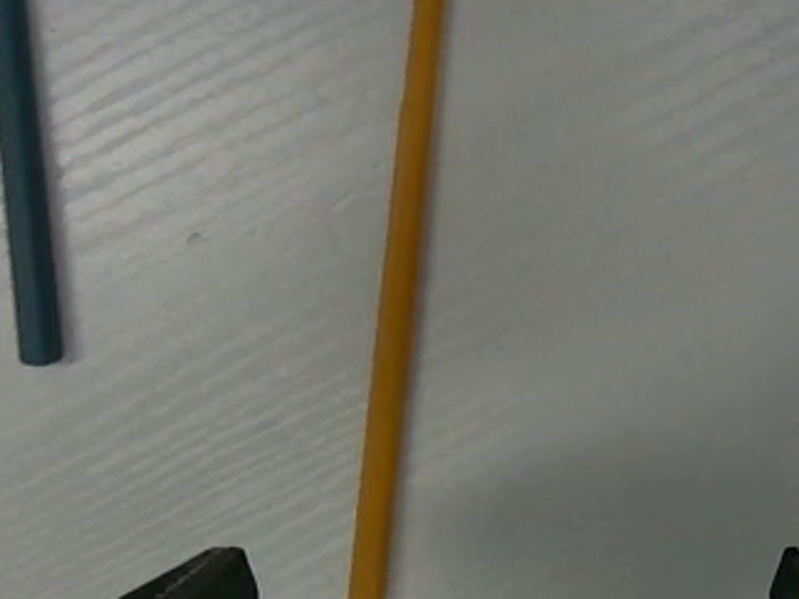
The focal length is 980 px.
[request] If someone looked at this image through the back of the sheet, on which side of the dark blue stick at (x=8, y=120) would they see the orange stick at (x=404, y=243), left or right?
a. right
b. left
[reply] b
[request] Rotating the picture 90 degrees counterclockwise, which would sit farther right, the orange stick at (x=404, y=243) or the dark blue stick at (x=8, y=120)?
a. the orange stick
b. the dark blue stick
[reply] a
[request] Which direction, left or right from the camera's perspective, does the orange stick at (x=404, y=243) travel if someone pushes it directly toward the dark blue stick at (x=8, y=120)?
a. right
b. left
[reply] b
